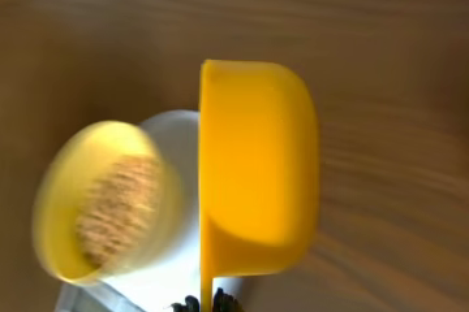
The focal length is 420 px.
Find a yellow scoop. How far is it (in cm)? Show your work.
Position in the image: (257, 135)
Edge pixels: (259, 63), (259, 273)
Size in pixels = 273 - 63 = 210 px
True size: about 5.5 cm
Distance = focal length * true size / size in pixels = 420 * 5.5 / 210 = 11.0 cm
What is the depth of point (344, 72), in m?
0.31
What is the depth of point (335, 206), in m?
0.29
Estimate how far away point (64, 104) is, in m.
0.53
